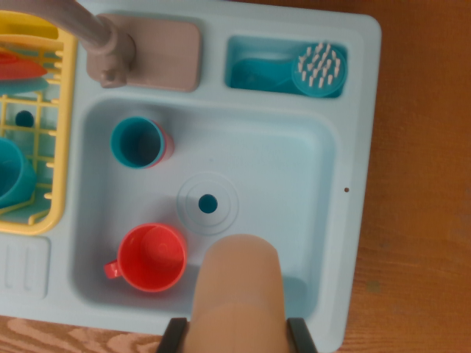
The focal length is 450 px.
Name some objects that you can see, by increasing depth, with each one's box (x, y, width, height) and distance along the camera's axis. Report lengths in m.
- brown toy faucet: [0, 0, 201, 91]; 0.308 m
- red plastic utensil: [0, 51, 47, 29]; 0.328 m
- teal scrub brush: [231, 43, 116, 55]; 0.338 m
- teal cup: [110, 116, 64, 53]; 0.398 m
- toy sink: [0, 0, 380, 352]; 0.411 m
- yellow dish rack: [0, 11, 77, 224]; 0.418 m
- red cup: [104, 223, 83, 69]; 0.420 m
- teal cup: [0, 138, 37, 71]; 0.422 m

